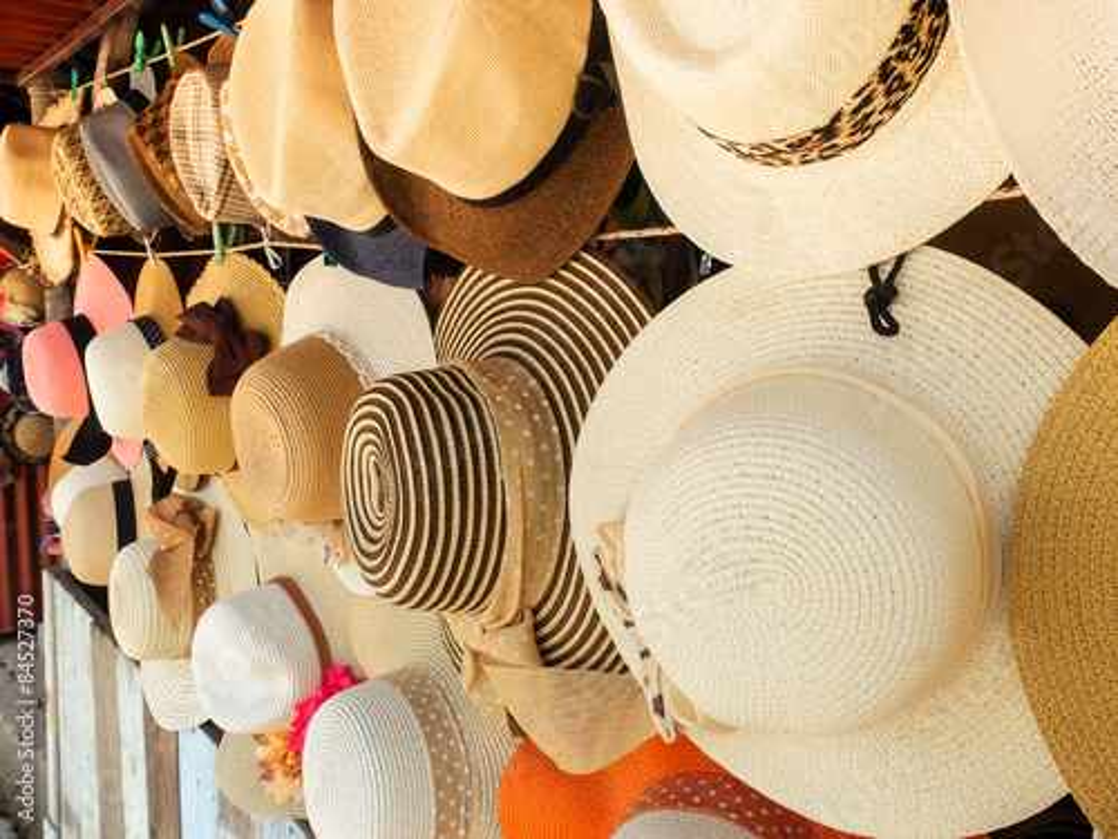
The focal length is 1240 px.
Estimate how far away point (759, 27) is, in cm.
63.3
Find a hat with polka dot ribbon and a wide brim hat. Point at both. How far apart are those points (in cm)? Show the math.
Hat with polka dot ribbon: at (499, 497), depth ≈ 86.5 cm
Wide brim hat: at (320, 385), depth ≈ 105.9 cm
Offset in the image plane ≈ 18.2 cm
Depth offset = 105.9 − 86.5 = 19.4 cm
Distance = √(offset in the image plane² + depth offset²) = √(18.2² + 19.4²) = 26.6 cm
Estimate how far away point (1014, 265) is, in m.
0.813
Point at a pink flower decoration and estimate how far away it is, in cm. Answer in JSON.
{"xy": [316, 701], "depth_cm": 120.9}
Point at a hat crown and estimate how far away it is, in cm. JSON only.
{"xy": [812, 553], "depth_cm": 65.3}
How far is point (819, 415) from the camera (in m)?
0.666
